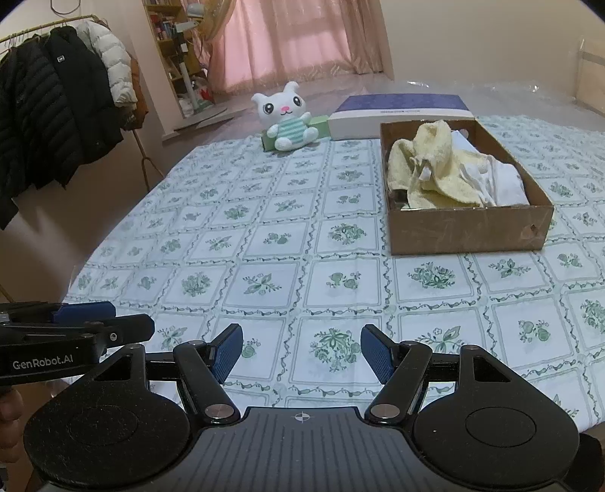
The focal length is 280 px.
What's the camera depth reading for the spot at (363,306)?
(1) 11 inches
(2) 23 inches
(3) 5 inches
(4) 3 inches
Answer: 1
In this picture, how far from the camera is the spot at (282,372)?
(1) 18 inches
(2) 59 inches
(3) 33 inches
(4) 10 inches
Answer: 4
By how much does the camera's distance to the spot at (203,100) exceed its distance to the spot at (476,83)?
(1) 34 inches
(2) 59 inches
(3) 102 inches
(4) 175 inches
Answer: 1
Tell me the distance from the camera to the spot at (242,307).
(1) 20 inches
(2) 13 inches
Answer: 2
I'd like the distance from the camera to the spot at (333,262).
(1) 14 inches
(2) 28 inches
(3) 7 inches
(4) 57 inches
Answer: 1
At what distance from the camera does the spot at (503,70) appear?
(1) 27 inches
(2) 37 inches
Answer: 2
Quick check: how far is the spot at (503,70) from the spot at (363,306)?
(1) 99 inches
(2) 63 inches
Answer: 2
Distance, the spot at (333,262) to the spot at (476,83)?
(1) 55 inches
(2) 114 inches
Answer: 1
